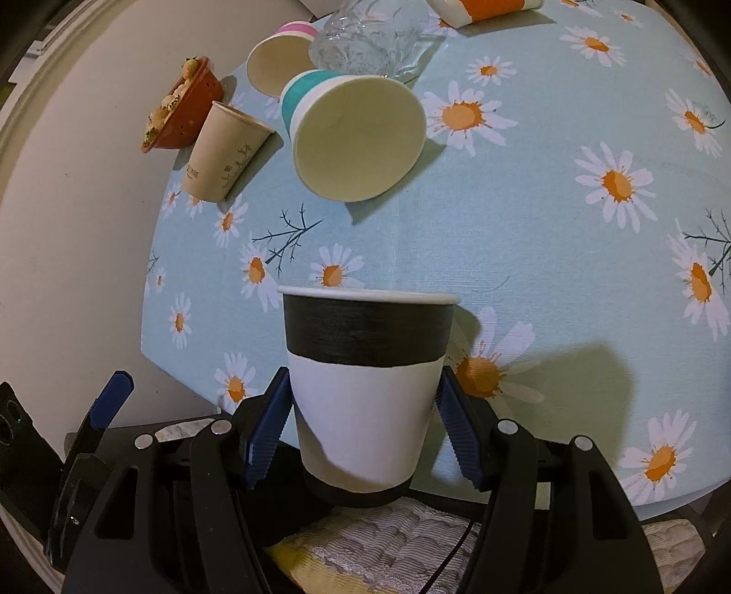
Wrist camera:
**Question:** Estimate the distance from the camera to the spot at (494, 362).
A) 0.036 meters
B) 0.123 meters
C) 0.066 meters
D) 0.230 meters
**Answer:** B

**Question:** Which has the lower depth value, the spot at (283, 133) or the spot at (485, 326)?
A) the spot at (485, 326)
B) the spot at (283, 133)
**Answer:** A

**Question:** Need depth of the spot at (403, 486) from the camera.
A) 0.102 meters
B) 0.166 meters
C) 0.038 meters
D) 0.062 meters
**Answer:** A

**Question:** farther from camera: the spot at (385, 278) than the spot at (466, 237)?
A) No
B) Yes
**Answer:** B

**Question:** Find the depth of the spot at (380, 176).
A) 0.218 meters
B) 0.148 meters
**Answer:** B

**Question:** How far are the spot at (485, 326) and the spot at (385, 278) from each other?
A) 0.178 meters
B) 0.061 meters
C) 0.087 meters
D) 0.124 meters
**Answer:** B

